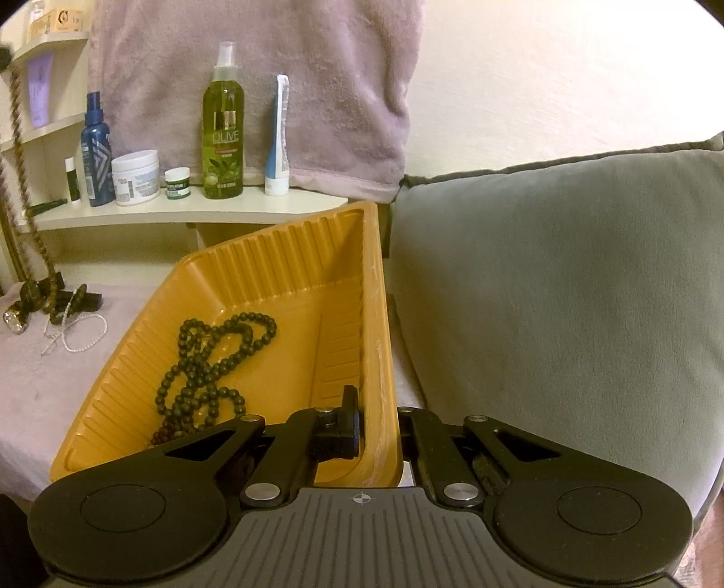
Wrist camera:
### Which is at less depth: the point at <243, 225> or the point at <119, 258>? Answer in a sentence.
Of the point at <243, 225> and the point at <119, 258>, nearest the camera position is the point at <243, 225>.

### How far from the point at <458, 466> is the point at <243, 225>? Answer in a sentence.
The real-world distance between the point at <243, 225> and the point at <458, 466> is approximately 353 mm.

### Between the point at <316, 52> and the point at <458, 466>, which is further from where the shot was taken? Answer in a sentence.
Between the point at <458, 466> and the point at <316, 52>, the more distant from the lens is the point at <316, 52>.

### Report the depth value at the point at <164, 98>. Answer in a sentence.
The point at <164, 98> has a depth from the camera of 302 mm.

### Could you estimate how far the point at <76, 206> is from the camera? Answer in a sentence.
The camera is separated from the point at <76, 206> by 329 mm.

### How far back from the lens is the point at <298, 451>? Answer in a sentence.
The point at <298, 451> appears at a camera distance of 70 mm.

